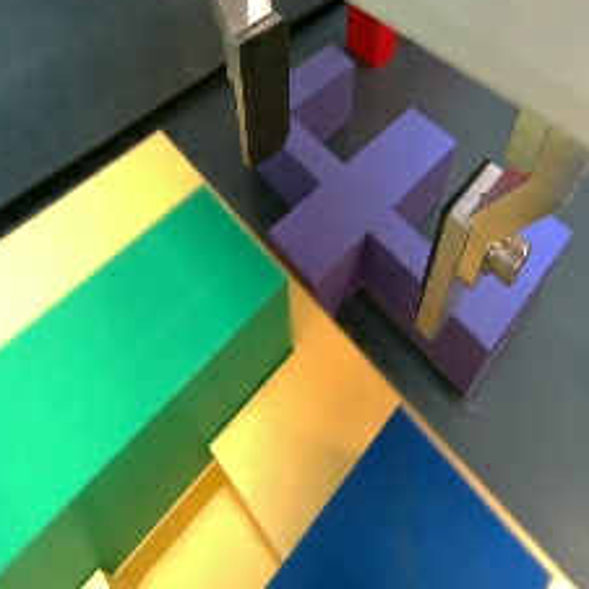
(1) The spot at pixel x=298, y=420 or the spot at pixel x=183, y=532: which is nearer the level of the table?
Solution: spot at pixel x=183, y=532
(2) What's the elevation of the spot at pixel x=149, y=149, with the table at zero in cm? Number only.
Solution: 5
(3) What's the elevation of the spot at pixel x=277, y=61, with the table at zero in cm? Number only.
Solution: 9
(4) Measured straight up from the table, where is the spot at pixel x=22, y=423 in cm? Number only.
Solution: 8
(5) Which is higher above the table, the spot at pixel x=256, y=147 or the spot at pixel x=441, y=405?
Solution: spot at pixel x=256, y=147
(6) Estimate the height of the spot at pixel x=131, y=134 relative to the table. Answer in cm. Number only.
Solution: 0
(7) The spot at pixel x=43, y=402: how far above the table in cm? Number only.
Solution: 8
